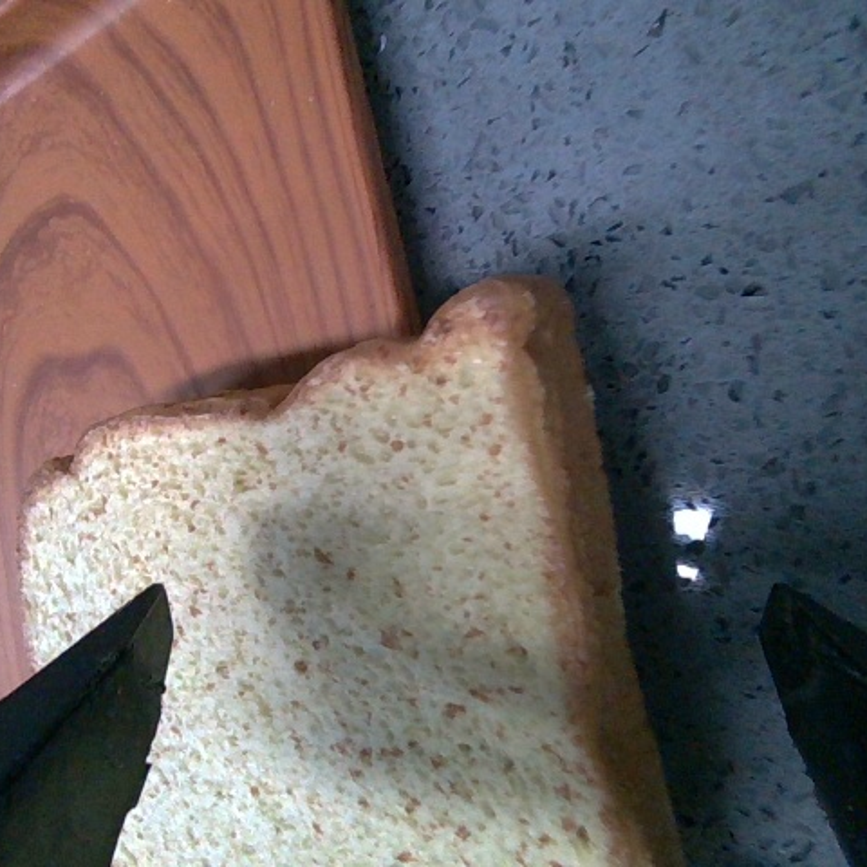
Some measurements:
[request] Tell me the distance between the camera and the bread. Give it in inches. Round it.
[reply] ~4 inches.
